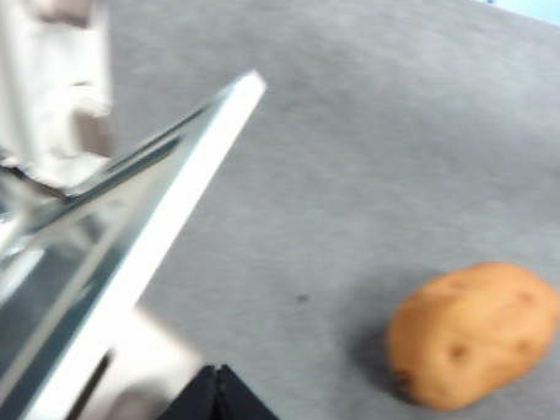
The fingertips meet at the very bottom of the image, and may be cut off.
What's the approach-axis offset to the potato from the fingertips in metres? Answer in JSON. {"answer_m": 0.129}
gripper to the potato: go left or go right? Answer in JSON. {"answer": "right"}
